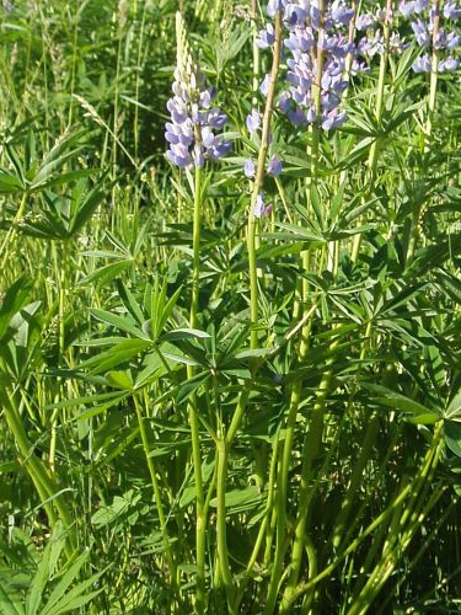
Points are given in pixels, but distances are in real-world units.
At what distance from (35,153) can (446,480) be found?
943mm

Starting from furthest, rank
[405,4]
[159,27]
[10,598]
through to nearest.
[159,27], [405,4], [10,598]

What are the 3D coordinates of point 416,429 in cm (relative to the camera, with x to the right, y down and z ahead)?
(35, 23, 185)

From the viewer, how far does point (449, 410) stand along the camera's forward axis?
4.79ft

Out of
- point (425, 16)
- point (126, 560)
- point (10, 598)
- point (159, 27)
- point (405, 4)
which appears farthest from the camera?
point (159, 27)

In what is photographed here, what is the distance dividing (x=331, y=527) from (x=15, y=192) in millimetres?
897

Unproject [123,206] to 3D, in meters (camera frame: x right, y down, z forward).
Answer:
(-0.28, -0.26, 2.52)

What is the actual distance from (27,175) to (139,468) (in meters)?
0.53

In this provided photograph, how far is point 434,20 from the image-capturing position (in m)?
2.51

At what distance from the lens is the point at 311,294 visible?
1578 mm

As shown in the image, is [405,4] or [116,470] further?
[405,4]

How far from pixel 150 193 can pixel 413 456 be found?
2.18 m

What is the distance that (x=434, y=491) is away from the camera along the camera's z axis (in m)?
1.61

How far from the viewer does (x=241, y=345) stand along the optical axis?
1.47 m

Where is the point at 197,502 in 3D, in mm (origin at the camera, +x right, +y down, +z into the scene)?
(-50, 295, 1510)

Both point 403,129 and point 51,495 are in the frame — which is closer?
point 51,495

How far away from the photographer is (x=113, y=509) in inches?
66.5

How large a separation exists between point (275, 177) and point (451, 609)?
86 centimetres

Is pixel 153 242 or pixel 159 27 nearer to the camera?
pixel 153 242

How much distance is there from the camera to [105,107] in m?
3.95

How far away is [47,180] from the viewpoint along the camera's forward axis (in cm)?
160

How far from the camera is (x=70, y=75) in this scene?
11.7 ft

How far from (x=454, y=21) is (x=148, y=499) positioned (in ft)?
9.93
